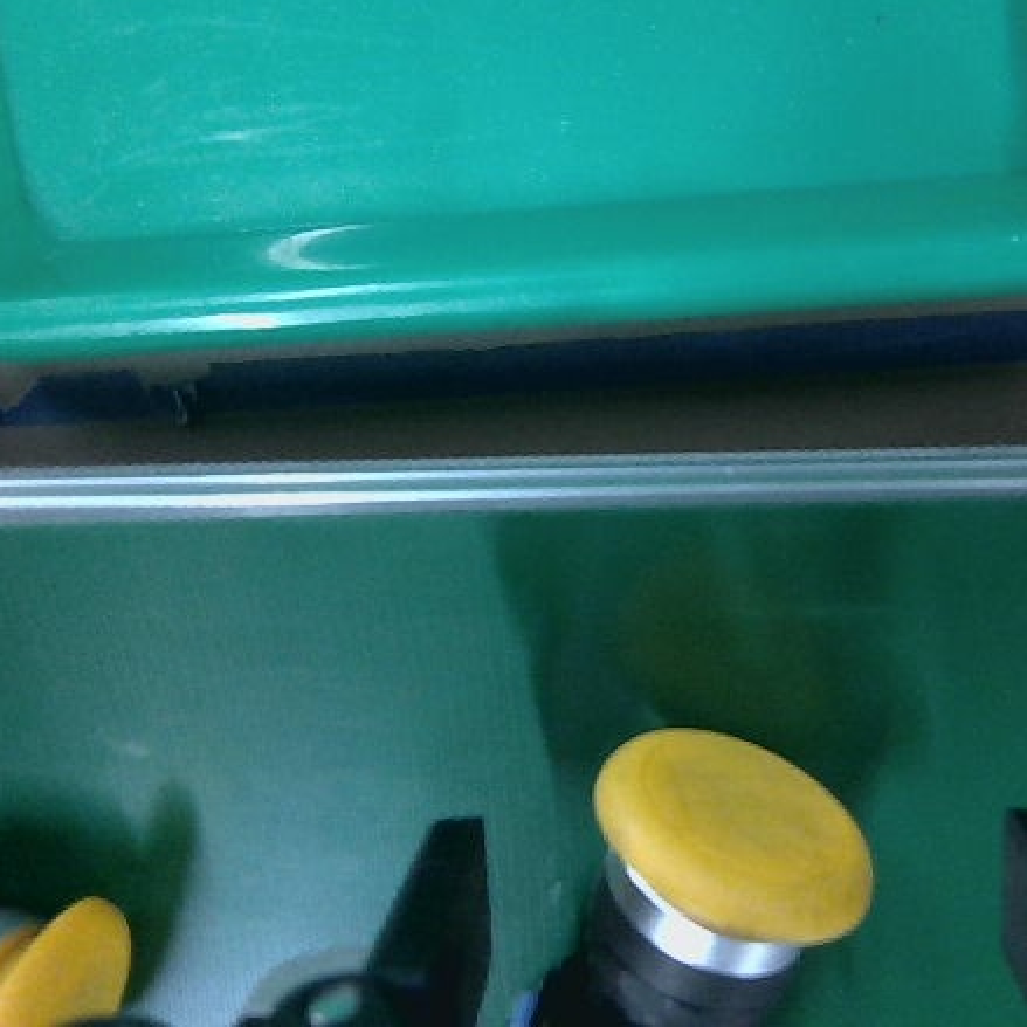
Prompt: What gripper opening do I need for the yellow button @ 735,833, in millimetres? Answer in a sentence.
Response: The true width of the yellow button @ 735,833 is 26 millimetres.

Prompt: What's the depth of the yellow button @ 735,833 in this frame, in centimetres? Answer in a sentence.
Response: The yellow button @ 735,833 lies at roughly 15.0 centimetres from the camera.

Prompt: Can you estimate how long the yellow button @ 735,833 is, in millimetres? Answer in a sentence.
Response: Measured end to end, the yellow button @ 735,833 is approximately 41 millimetres.

